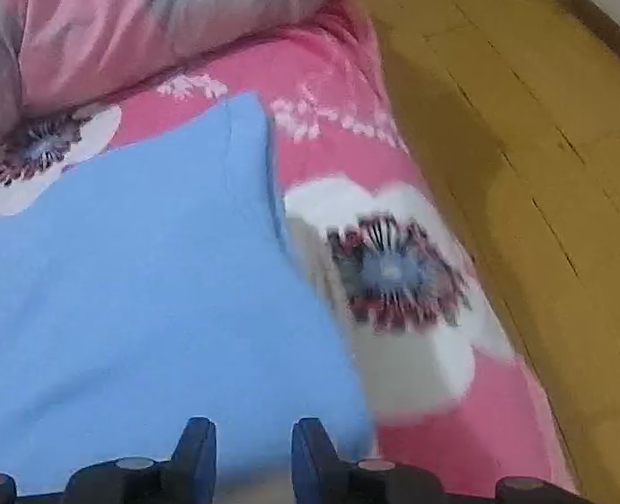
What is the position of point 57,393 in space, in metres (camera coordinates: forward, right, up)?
(0.245, -0.099, -0.055)

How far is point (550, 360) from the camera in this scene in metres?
0.96

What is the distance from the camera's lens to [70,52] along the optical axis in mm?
705

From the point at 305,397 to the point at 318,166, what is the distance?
41.6cm

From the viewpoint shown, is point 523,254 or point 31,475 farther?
point 523,254

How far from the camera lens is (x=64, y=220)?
0.34 meters

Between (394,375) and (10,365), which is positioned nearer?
(10,365)

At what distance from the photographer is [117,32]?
2.315 ft

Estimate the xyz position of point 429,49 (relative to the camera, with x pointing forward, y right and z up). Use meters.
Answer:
(1.554, 0.293, 0.491)

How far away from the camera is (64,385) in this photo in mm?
246

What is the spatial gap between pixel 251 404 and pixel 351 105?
1.686ft

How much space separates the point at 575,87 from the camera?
4.366 ft

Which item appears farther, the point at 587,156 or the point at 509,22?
the point at 509,22

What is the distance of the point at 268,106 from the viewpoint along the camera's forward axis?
0.69 meters

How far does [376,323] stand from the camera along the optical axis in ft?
1.54

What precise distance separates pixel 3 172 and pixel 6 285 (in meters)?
0.49

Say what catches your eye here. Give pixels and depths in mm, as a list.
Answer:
- blue cloth (111,332): 259 mm

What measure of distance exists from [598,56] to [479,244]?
0.62 meters
